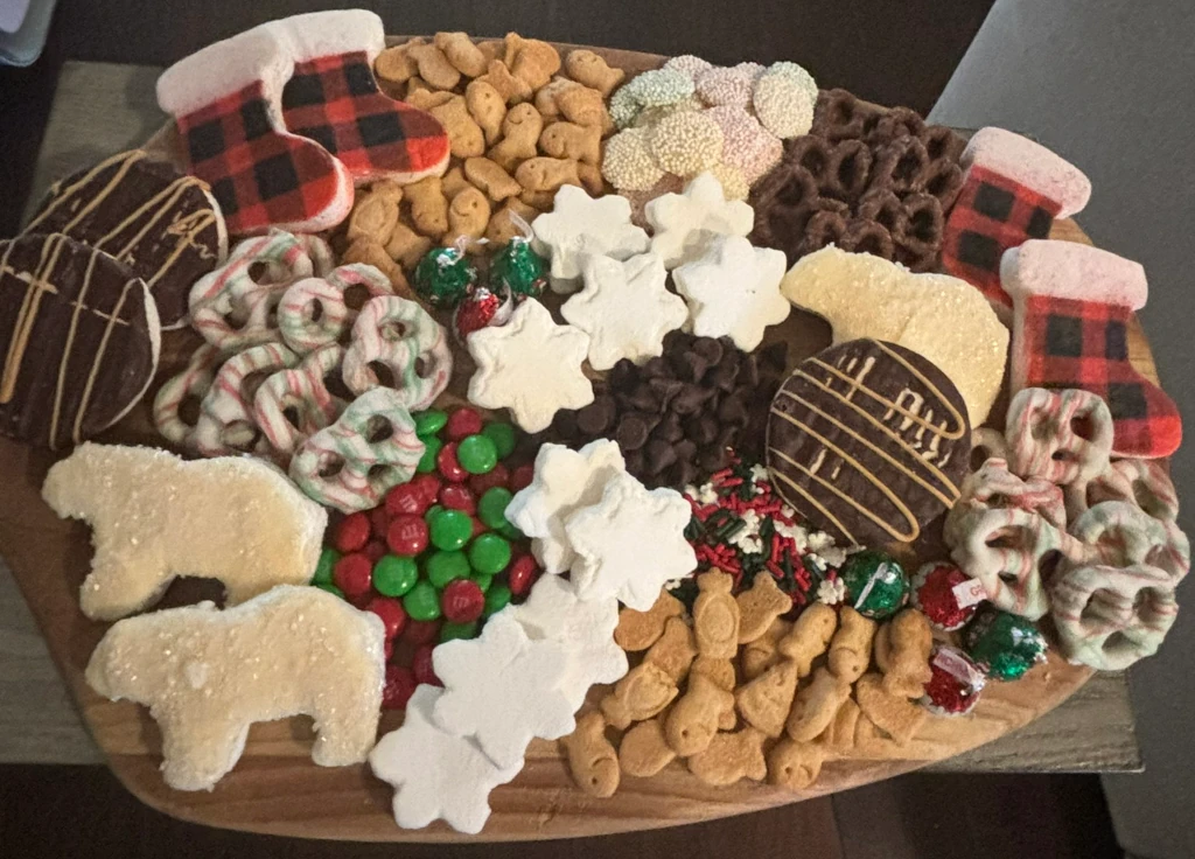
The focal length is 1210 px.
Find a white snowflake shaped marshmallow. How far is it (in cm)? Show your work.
Pixel: (437, 770)
Edges: (399, 727), (483, 824)
Apparent size = √((483 − 399)² + (824 − 727)²) = 128 px
Real size ≈ 3.7 cm
Distance = focal length × real size ÷ apparent size = 1210 × 3.7 ÷ 128 = 35.0 cm
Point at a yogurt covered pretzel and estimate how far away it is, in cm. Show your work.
Pixel: (253, 288)
Edges: (201, 334), (313, 236)
Apparent size = √((313 − 201)² + (334 − 236)²) = 149 px
Real size ≈ 4.7 cm
Distance = focal length × real size ÷ apparent size = 1210 × 4.7 ÷ 149 = 38.2 cm
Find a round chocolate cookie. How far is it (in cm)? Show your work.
Pixel: (867, 442)
Edges: (789, 377), (949, 507)
Apparent size = √((949 − 789)² + (507 − 377)²) = 206 px
Real size ≈ 6.4 cm
Distance = focal length × real size ÷ apparent size = 1210 × 6.4 ÷ 206 = 37.6 cm
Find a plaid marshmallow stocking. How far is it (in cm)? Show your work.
Pixel: (1087, 339)
Edges: (1027, 243), (1160, 455)
Apparent size = √((1160 − 1027)² + (455 − 243)²) = 250 px
Real size ≈ 8.4 cm
Distance = focal length × real size ÷ apparent size = 1210 × 8.4 ÷ 250 = 40.7 cm
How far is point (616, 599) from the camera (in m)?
0.37
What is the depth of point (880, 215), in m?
0.41
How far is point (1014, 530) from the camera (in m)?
0.38
